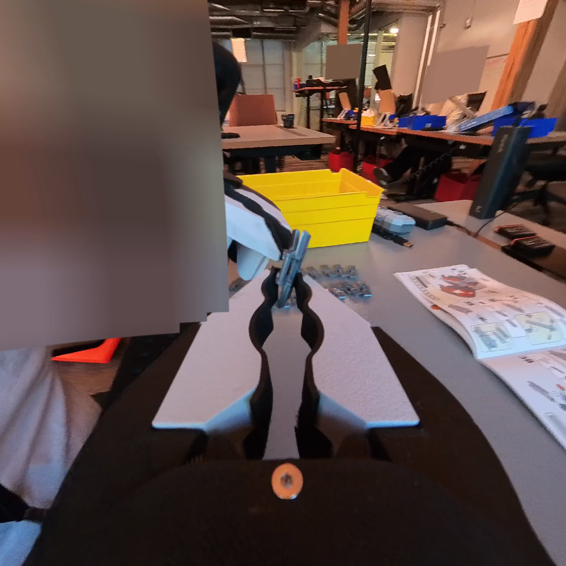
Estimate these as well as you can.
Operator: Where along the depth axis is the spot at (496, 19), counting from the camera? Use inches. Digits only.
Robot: 180.9
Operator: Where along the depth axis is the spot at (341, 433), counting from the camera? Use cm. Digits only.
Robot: 6.7
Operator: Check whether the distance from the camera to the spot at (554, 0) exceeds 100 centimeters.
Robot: Yep
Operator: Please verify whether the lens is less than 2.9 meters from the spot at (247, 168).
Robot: Yep
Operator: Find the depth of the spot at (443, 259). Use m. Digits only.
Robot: 0.459
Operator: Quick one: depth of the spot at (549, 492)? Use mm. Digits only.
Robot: 172
